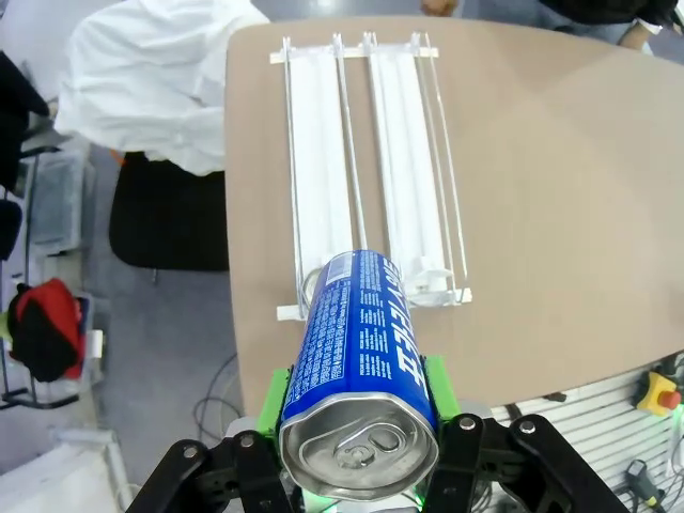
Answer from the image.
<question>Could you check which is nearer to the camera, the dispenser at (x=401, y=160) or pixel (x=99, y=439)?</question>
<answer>the dispenser at (x=401, y=160)</answer>
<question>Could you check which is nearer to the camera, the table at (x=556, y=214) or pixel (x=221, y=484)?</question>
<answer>pixel (x=221, y=484)</answer>
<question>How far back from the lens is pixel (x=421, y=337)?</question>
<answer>about 48.3 cm</answer>
